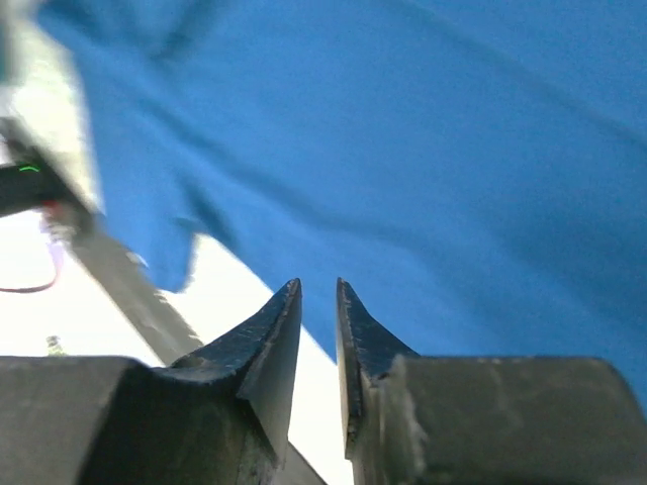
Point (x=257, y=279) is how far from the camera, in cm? 31.2 cm.
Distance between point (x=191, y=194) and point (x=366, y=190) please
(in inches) 6.2 in.
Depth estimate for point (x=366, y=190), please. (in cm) 21.7 cm.
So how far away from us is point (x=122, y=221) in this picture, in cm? 42.0 cm.
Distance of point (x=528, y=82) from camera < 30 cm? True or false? True.
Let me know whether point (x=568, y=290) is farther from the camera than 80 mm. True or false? True.
